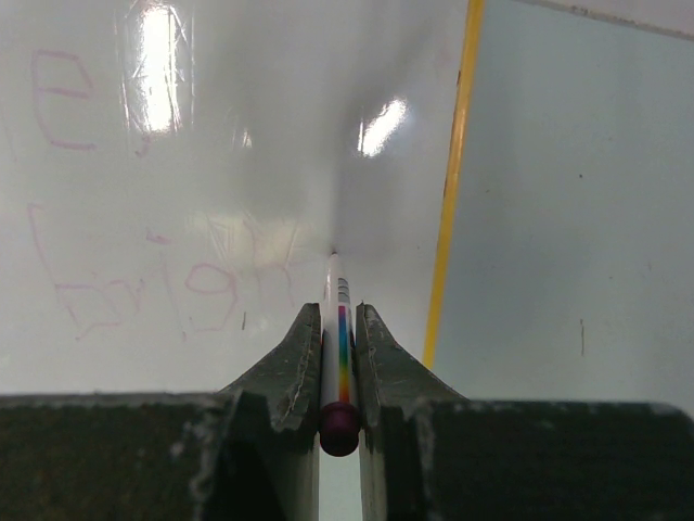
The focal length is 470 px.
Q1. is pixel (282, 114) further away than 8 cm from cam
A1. Yes

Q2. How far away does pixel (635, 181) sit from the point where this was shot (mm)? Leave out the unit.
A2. 380

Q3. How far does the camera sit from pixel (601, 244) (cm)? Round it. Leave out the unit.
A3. 35

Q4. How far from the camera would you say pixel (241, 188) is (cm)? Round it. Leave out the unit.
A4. 21

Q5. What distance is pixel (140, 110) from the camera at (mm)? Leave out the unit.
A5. 193

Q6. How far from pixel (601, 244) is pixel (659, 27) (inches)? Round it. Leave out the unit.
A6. 11

